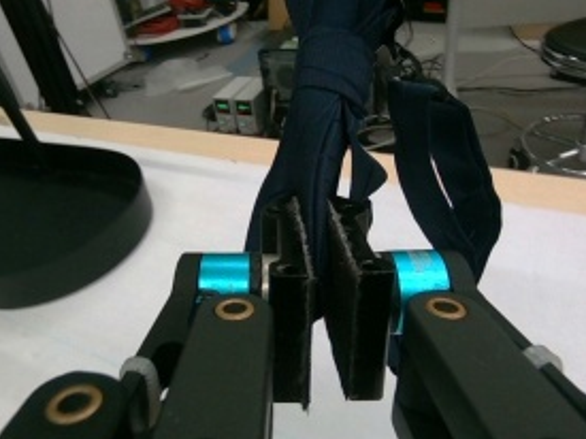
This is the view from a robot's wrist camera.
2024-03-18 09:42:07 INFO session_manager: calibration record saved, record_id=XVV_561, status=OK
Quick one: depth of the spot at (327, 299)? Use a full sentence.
In this image, the depth of the spot at (327, 299) is roughly 9.7 cm.
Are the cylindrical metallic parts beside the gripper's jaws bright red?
No, they are bright blue.
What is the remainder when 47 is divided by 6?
The remainder when 47 is divided by 6 is 5.
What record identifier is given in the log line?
XVV_561
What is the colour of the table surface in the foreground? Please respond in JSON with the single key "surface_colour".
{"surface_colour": "white"}
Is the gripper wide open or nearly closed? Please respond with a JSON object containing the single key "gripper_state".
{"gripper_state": "nearly closed"}
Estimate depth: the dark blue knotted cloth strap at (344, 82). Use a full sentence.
The image puts the dark blue knotted cloth strap at (344, 82) at a depth of 10.6 cm.
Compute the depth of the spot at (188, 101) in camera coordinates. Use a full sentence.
The spot at (188, 101) sits 215.4 cm from the camera.
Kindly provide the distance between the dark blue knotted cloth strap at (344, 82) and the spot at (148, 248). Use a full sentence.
The real-world distance between the dark blue knotted cloth strap at (344, 82) and the spot at (148, 248) is approximately 25.0 cm.
